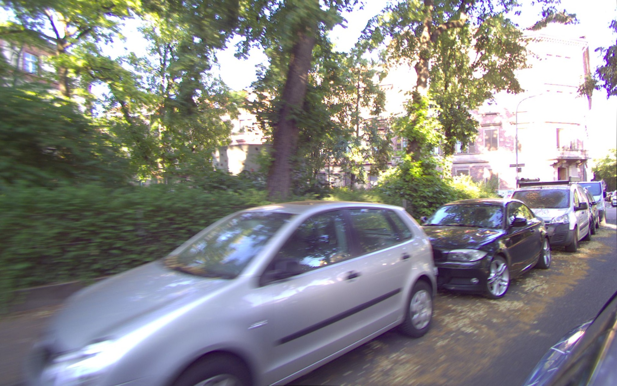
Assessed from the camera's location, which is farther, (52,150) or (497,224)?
(52,150)

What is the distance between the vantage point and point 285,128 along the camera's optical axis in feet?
23.9

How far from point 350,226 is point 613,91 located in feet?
38.0

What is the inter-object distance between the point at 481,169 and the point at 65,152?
1424 inches

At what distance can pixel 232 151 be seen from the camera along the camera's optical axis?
45.0 ft

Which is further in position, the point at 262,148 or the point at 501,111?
the point at 501,111

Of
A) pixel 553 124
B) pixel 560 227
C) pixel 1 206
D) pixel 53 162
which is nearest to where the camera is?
pixel 1 206

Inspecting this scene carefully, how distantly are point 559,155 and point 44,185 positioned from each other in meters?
39.0

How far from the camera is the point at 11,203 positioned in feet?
13.3

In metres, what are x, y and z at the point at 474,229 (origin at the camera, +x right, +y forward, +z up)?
(2.68, 5.04, -0.62)

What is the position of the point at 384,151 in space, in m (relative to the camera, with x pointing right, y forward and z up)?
(5.74, 22.79, 2.58)

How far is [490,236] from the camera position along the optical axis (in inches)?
187

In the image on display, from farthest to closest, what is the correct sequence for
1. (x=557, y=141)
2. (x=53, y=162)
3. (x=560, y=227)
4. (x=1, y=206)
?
1. (x=557, y=141)
2. (x=560, y=227)
3. (x=53, y=162)
4. (x=1, y=206)

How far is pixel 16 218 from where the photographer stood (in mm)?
4034

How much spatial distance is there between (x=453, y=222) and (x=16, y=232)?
6.50m

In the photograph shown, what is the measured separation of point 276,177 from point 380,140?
60.5 feet

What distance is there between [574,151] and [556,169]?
2.37 meters

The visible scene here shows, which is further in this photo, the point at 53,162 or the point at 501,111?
the point at 501,111

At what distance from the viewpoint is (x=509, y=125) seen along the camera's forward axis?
1296 inches

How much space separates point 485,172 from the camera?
3346 cm

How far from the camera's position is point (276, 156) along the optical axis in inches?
286

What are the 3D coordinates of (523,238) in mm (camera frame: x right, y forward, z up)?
(3637, 5309, -784)

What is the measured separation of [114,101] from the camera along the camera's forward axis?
21.9 feet
